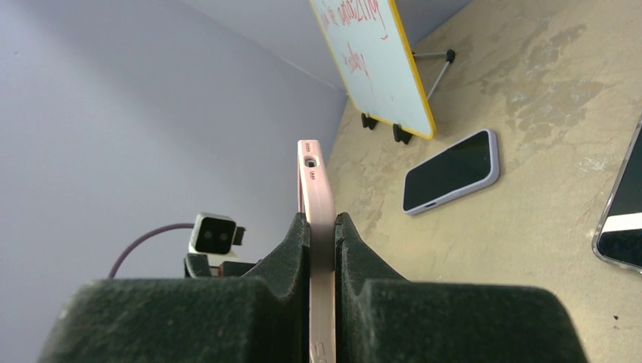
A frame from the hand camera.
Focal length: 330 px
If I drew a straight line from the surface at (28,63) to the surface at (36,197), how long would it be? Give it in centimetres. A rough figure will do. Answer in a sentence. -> They're about 27 centimetres apart.
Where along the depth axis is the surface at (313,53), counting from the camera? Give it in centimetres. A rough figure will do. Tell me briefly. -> Close to 83 centimetres.
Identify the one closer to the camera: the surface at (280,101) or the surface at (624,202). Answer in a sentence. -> The surface at (624,202) is in front.
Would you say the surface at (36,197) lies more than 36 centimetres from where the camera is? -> yep
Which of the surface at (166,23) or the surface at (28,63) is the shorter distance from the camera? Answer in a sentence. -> The closer one is the surface at (28,63).
